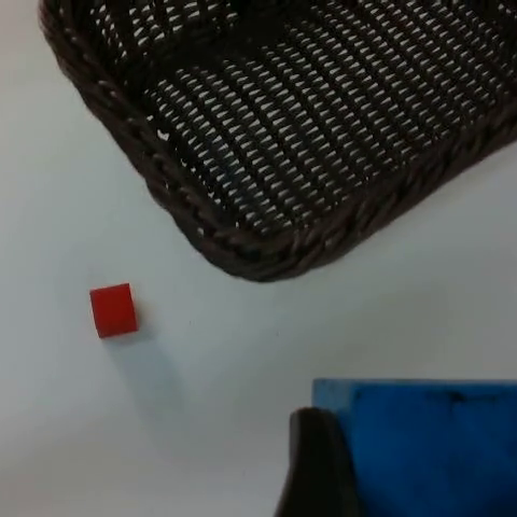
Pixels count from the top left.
Find the true width of the red block seen at (113, 310). Round it.
3 cm
depth from camera for the red block seen at (113, 310)
Round it.
47 cm
The large blue block seen at (450, 425) and the red block seen at (113, 310): distance? Round it.
40 cm
